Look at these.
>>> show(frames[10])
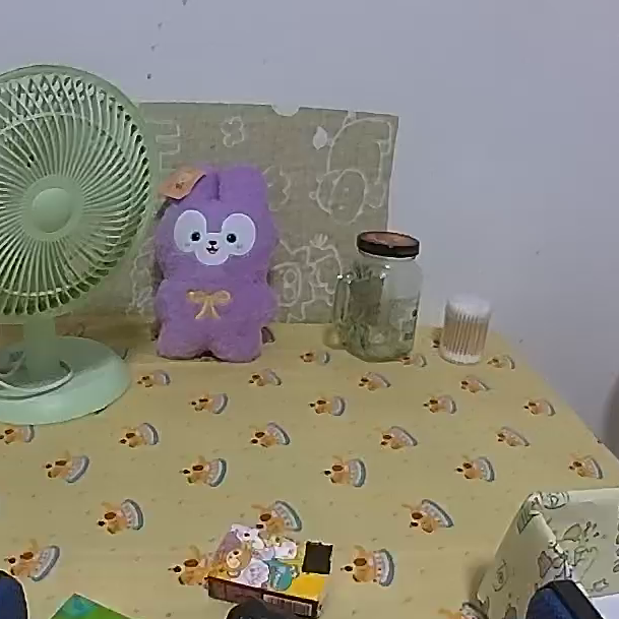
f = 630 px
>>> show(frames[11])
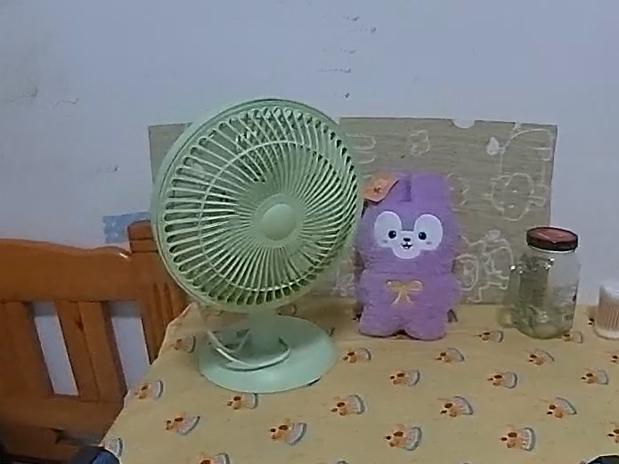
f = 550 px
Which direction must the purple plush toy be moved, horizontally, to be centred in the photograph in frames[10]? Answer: right
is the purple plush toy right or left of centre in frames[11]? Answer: right
